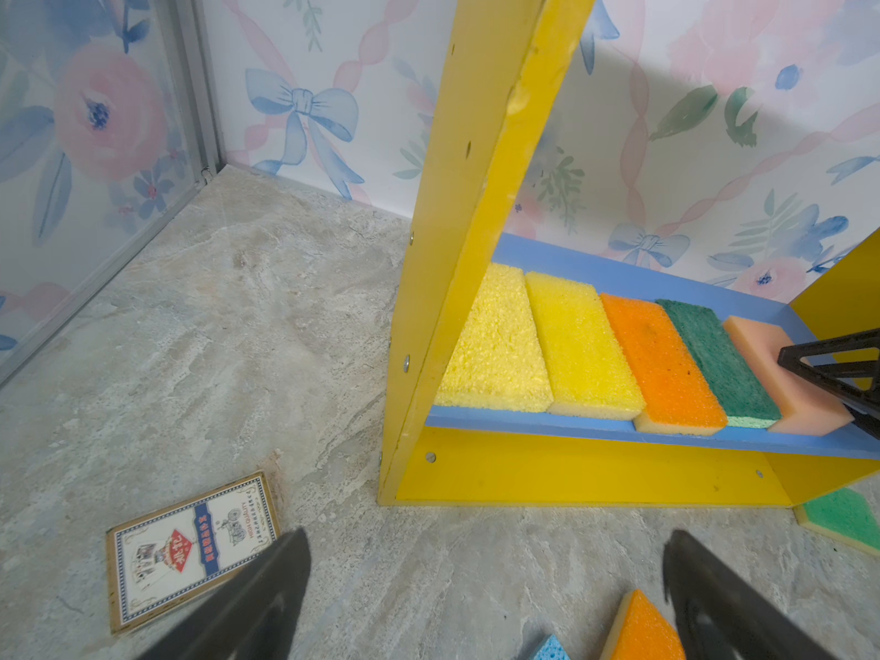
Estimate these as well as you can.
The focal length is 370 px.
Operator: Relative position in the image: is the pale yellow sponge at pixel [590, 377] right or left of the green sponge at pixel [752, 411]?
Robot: left
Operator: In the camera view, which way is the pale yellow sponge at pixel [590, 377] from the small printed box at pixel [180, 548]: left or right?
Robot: right
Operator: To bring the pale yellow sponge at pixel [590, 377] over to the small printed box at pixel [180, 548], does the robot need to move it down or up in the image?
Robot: down
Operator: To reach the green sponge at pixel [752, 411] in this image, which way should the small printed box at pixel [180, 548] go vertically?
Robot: up
